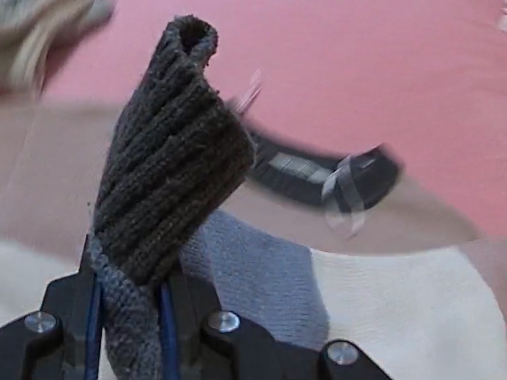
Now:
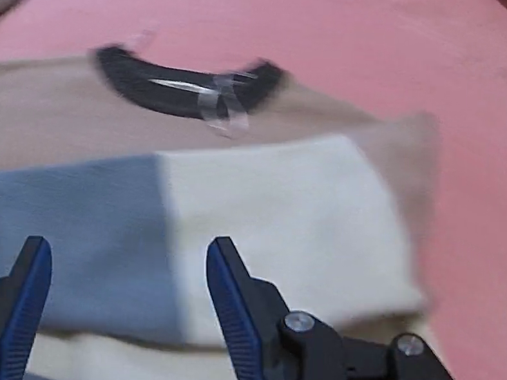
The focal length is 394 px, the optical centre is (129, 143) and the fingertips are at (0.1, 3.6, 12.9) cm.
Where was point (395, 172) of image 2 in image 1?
[504, 297]
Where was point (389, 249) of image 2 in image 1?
[499, 376]
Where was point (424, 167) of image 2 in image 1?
out of view
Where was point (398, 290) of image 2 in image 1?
out of view
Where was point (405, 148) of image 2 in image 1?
out of view
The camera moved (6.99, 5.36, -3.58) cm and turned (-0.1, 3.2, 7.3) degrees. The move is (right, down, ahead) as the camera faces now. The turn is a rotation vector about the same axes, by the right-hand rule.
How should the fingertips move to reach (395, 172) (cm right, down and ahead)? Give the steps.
Same point in image 1: (504, 297)
Lens distortion: too large to triangulate
Estimated depth: about 25.0 cm
Right of the camera: about 20.3 cm
Down from the camera: about 2.2 cm
From the fingertips = (right, down, depth) - fingertips = (20.3, 2.2, 25.0) - (0.1, 3.6, 12.9) = (20.2, -1.4, 12.1) cm
Is that point where the fingertips would close? no
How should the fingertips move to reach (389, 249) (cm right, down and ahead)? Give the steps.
Same point in image 1: (499, 376)
Lens distortion: too large to triangulate
Estimated depth: about 21.3 cm
Right of the camera: about 17.3 cm
Down from the camera: about 7.1 cm
From the fingertips = (right, down, depth) - fingertips = (17.3, 7.1, 21.3) - (0.1, 3.6, 12.9) = (17.2, 3.5, 8.4) cm
Is that point where the fingertips would close? no
